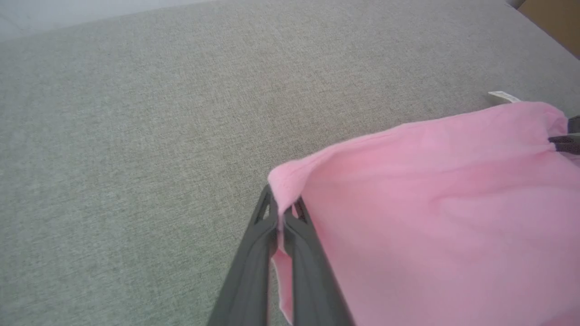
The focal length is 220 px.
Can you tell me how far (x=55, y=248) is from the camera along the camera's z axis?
116mm

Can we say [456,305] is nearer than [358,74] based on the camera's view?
Yes

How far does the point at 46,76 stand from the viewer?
0.181m

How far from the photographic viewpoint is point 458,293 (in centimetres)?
12.1

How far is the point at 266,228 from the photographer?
0.075m

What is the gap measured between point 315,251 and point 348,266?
2.91 inches

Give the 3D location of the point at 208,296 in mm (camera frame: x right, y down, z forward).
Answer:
(-43, 75, 115)

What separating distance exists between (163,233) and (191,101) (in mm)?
99

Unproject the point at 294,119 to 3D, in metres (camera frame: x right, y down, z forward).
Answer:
(0.004, -0.028, 0.173)

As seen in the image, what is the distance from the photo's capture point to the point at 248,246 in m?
0.067

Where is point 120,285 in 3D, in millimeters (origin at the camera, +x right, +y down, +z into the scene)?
(-88, 68, 112)

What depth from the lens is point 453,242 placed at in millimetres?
136

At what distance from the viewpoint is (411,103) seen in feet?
0.645

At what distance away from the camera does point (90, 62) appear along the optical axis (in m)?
0.192

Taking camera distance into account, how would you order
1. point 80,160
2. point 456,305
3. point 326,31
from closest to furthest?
point 456,305
point 80,160
point 326,31

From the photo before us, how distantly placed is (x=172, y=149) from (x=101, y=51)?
14.3cm

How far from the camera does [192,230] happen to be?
128 mm

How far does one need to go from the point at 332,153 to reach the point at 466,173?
0.102 metres

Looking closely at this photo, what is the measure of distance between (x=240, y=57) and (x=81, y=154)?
145 mm

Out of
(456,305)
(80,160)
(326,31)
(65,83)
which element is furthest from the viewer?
(326,31)

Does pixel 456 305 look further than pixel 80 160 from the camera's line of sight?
No

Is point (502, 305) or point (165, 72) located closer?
point (502, 305)

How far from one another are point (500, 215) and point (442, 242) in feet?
0.172
